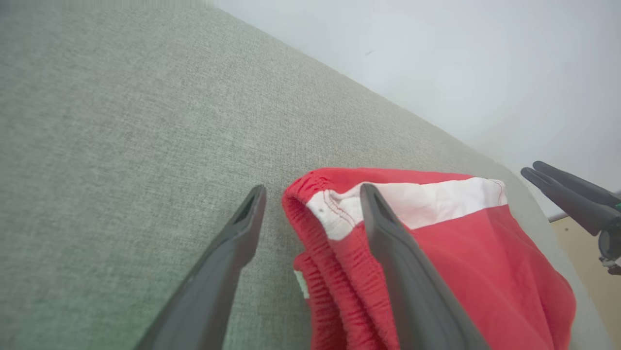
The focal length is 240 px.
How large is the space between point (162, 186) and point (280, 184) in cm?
6.5

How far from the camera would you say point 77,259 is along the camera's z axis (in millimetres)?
86

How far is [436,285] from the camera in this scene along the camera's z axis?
0.061m

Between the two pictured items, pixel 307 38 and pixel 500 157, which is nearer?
pixel 307 38

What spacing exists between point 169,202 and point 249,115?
8.4 centimetres

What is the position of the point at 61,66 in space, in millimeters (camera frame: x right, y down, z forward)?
(-136, -64, 118)

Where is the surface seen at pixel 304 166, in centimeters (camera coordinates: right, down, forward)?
(-0.5, -1.3, 16.9)

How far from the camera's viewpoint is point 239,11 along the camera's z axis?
1.260 feet

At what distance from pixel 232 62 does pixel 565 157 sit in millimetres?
988

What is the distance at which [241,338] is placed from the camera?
0.336 feet

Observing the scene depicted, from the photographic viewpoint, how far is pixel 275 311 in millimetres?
115

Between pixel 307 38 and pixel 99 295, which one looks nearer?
pixel 99 295

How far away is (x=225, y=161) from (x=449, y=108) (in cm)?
58.2

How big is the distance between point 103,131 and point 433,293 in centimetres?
15.5

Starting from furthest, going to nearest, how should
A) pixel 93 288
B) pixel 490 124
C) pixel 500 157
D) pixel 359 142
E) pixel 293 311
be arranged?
1. pixel 500 157
2. pixel 490 124
3. pixel 359 142
4. pixel 293 311
5. pixel 93 288

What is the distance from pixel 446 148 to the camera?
14.08 inches

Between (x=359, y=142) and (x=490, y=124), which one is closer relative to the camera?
(x=359, y=142)

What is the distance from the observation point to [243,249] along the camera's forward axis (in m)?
0.081

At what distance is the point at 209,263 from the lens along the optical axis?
2.68 inches

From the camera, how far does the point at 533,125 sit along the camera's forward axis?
0.594 m

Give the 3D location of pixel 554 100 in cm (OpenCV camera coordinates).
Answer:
(58.5, -20.4, 53.6)

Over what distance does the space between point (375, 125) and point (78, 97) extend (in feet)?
0.815

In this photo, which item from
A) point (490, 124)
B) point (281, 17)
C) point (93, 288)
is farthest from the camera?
point (490, 124)
